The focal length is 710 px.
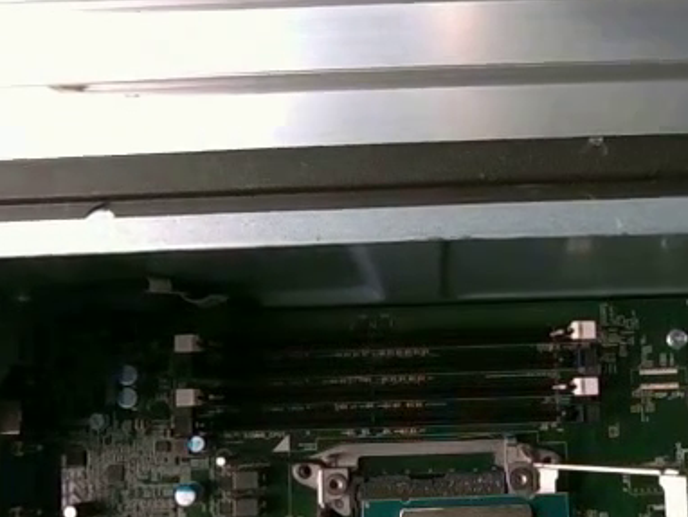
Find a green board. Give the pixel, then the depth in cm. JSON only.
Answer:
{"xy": [123, 490], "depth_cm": 28.1}

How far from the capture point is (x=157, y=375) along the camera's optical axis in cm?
28.8

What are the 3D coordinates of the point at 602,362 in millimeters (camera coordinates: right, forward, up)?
(100, 265, -40)

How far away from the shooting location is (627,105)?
29.8 centimetres

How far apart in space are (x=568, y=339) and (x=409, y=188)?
0.493ft

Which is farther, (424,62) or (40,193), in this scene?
(424,62)

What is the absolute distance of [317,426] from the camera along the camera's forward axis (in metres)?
0.275

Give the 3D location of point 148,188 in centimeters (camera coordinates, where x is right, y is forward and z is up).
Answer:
(-3.6, 14.1, 1.3)

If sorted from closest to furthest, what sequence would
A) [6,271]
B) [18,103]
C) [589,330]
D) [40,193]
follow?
[40,193], [6,271], [589,330], [18,103]

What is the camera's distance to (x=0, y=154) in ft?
1.091

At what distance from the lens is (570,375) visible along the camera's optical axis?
260mm

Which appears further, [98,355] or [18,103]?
[18,103]

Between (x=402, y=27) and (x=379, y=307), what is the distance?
0.408ft

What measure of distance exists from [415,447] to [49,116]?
8.41 inches

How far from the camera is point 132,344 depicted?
0.958 feet

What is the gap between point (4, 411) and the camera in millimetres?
268

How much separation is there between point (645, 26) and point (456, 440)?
0.636 feet

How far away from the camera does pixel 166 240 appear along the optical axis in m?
0.140
